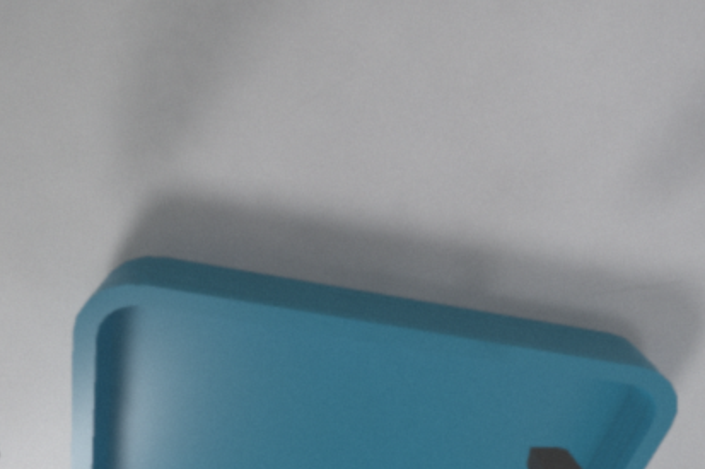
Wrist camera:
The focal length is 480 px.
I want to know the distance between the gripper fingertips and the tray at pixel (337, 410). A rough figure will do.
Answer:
~4 cm.
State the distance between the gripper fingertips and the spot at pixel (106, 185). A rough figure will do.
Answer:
~7 cm.
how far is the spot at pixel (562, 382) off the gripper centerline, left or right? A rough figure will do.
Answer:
8 cm right.
